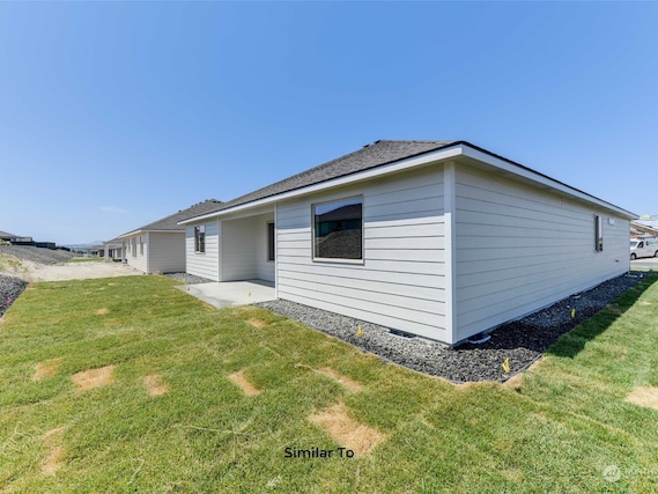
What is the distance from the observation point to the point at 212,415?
2.35m

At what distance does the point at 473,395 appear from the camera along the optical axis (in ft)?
8.93

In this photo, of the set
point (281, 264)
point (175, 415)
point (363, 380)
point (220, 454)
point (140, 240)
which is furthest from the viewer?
point (140, 240)

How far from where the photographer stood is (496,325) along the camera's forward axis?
15.7ft

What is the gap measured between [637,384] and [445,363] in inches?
73.3

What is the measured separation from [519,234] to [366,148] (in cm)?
407

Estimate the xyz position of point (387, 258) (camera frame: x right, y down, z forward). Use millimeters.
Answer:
(987, 197, 4659)

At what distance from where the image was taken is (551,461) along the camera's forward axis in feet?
6.32

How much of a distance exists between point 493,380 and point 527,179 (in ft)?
12.3

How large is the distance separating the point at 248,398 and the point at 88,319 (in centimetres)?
490

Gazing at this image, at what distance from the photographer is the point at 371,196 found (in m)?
4.88

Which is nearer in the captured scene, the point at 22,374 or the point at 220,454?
the point at 220,454

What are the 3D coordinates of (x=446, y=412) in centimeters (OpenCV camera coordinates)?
(103, 146, 244)

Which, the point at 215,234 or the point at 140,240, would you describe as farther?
the point at 140,240

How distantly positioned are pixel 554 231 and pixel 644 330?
8.65 feet

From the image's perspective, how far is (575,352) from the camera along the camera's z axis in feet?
12.6

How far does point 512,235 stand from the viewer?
519cm

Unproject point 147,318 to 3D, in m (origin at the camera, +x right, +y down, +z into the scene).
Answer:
(-3.75, 1.48, 5.45)

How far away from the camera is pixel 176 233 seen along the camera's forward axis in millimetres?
14864

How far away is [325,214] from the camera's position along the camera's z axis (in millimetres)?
5927

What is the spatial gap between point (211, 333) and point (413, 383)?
3325mm

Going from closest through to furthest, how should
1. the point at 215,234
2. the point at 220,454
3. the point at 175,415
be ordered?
the point at 220,454, the point at 175,415, the point at 215,234

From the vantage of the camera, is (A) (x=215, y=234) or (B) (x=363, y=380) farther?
(A) (x=215, y=234)
